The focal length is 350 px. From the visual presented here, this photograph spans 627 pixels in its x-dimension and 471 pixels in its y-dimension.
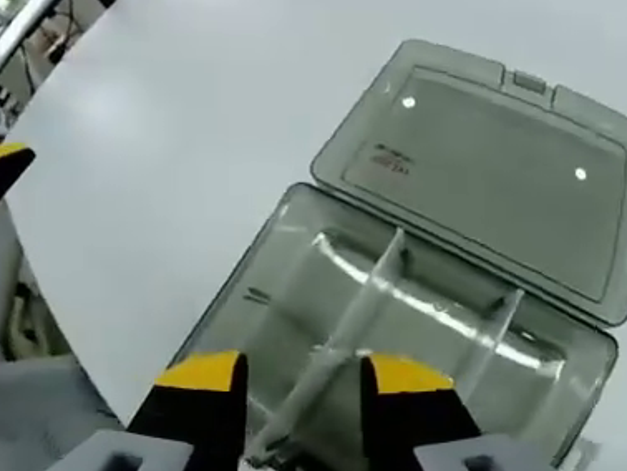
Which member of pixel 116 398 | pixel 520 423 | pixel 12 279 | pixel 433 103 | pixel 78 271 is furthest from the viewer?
pixel 12 279

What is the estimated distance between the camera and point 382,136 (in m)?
0.174

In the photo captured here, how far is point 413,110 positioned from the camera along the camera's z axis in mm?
174

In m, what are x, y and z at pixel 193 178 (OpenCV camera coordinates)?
(-0.087, -0.040, 0.241)

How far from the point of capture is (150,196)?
0.817ft

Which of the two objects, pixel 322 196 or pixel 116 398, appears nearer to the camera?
pixel 322 196

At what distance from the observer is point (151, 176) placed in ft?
0.840

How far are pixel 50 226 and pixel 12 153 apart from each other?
0.766 feet

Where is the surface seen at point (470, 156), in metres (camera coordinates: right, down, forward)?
(0.077, -0.037, 0.156)

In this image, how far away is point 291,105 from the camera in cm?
23.6

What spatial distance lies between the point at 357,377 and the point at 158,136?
0.243 metres

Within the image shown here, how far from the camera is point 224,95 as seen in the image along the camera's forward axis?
0.861 ft

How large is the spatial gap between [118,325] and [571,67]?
0.372 metres

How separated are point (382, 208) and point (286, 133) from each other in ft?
0.347

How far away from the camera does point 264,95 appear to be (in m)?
0.248

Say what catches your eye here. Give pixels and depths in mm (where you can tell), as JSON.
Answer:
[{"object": "divider", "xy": [345, 322]}, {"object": "box", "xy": [266, 272], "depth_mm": 168}]

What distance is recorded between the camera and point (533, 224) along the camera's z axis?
0.442 feet

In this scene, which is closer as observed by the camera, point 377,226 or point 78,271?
point 377,226
